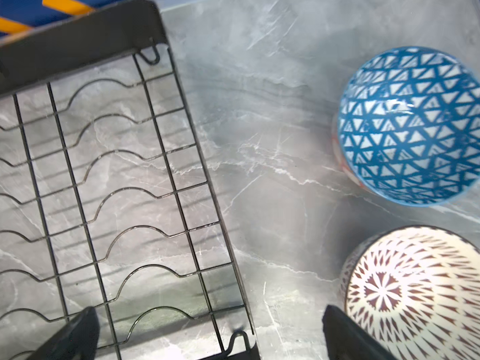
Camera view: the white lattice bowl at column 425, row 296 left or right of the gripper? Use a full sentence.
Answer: For alignment with the white lattice bowl at column 425, row 296, the direction of travel is right.
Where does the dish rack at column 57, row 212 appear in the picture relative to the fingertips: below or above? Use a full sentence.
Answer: The dish rack at column 57, row 212 appears above the fingertips in the picture.
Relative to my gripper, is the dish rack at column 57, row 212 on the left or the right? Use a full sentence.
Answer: Measured against the claw, the dish rack lies left.
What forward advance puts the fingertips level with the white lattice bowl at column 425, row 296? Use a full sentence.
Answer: Depth-wise, along the approach, the white lattice bowl at column 425, row 296 lies in front of the fingers by 7.4 cm.
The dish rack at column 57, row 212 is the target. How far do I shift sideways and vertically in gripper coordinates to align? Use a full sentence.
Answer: To line the gripper up with the dish rack at column 57, row 212 in its own frame, it should move 15.2 cm left and 3.5 cm down.
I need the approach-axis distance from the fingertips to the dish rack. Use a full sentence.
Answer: Moving straight along its axis, the tool tip reaches the level of the dish rack after 13.5 cm.
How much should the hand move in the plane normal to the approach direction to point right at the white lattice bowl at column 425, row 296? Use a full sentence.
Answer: The in-plane displacement from the gripper axis to the white lattice bowl at column 425, row 296 amounts to 19.1 cm right and 8.1 cm down.
